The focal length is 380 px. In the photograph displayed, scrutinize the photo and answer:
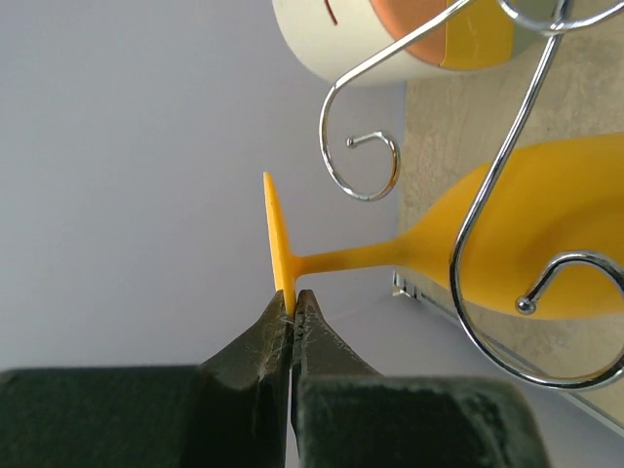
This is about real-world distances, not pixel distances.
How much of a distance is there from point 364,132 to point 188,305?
1.269ft

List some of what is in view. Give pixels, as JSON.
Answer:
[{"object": "yellow wine glass", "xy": [546, 234]}]

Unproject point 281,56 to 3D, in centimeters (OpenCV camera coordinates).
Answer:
(-4.8, -24.6, 51.3)

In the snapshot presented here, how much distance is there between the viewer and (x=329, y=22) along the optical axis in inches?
13.21

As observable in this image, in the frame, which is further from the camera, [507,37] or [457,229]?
[507,37]

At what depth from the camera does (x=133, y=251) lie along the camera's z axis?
0.512 m

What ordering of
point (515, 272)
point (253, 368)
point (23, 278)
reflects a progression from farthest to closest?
point (23, 278) → point (515, 272) → point (253, 368)

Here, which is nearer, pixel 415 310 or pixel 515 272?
pixel 515 272

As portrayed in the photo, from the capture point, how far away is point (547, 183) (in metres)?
0.137

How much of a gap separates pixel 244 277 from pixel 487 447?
0.589 meters

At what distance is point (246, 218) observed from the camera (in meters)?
0.570

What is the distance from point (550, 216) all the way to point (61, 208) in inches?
20.08

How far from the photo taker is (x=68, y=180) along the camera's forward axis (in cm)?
45.1

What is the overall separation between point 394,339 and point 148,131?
499 millimetres

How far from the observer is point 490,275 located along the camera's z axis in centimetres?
14.1

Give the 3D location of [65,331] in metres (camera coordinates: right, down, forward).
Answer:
(-0.338, 0.127, 0.504)

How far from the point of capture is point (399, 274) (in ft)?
2.453

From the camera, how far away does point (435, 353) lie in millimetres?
617
